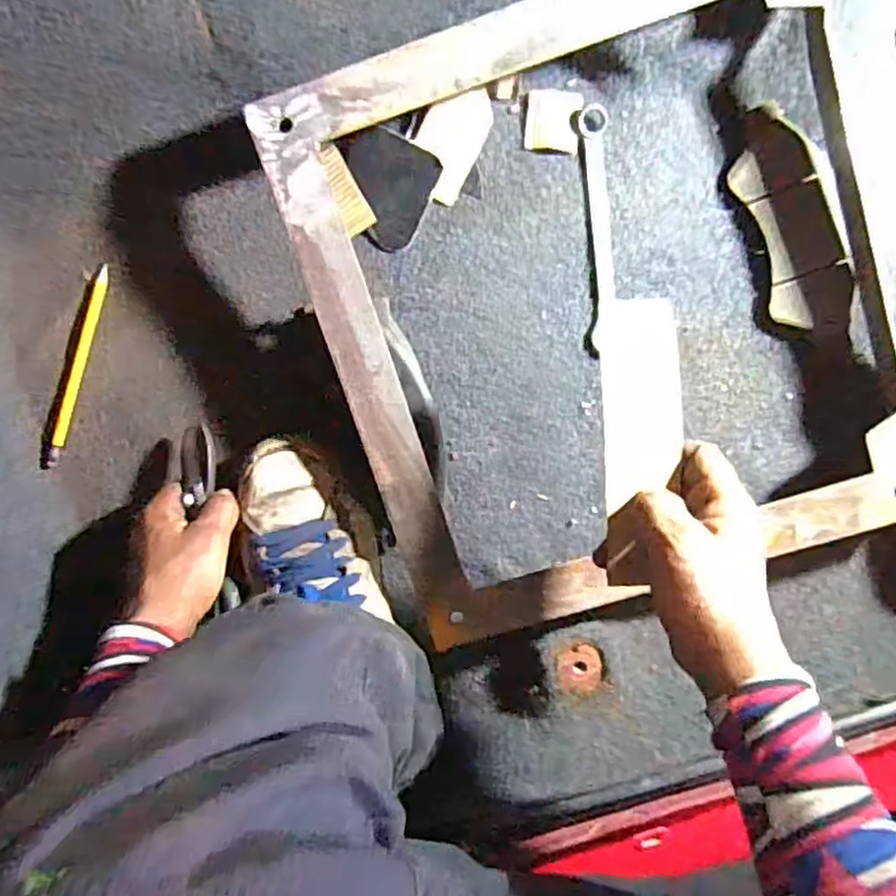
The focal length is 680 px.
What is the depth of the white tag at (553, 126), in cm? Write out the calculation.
Opposite edges: (552, 88), (552, 152)
Physical span across the line of sight ≈ 4.6 cm
Span in the image = 152 - 88 = 64 px
Distance = focal length × physical span / span in the image = 680 × 4.6 / 64 = 48.9 cm
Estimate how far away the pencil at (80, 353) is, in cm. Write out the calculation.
Opposite edges: (103, 263), (47, 468)
Physical span across the line of sight ≈ 16.9 cm
Span in the image = √((103 - 47)² + (468 - 263)²) = 213 px
Distance = focal length × physical span / span in the image = 680 × 16.9 / 213 = 54.0 cm
